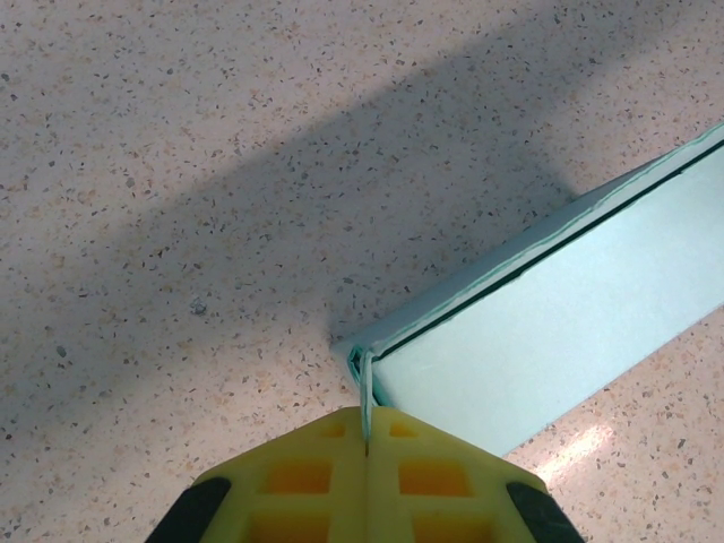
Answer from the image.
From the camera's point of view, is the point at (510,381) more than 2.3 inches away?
Yes.
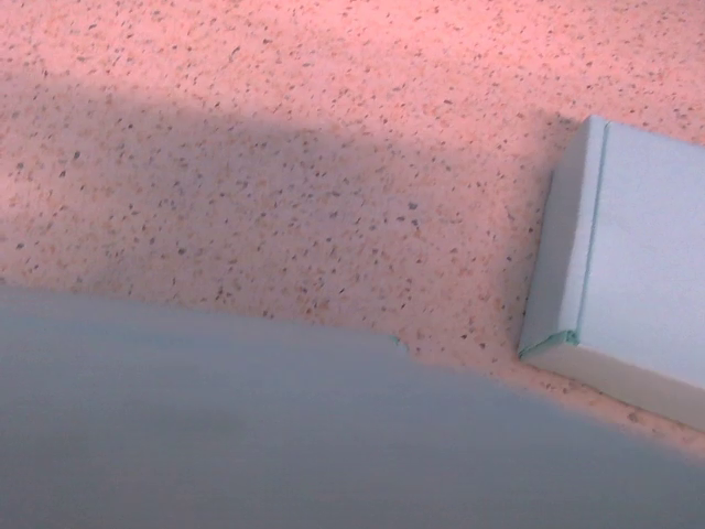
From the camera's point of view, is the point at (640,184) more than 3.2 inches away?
Yes.
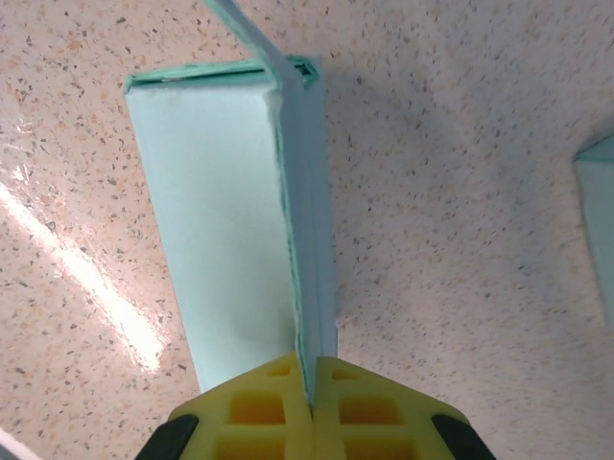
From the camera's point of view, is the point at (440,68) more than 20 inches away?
No.
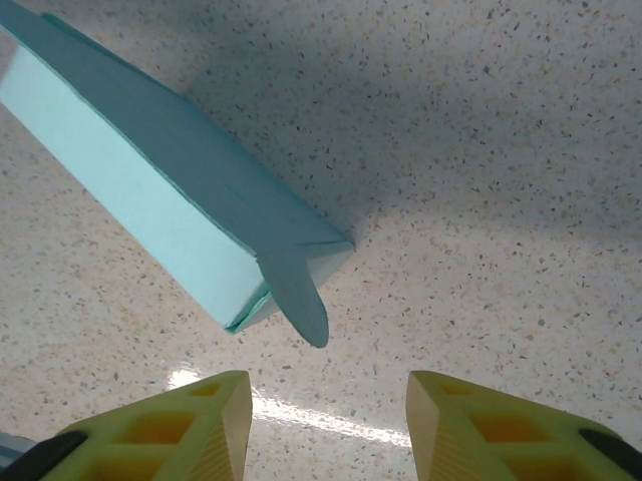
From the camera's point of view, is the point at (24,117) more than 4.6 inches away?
Yes.
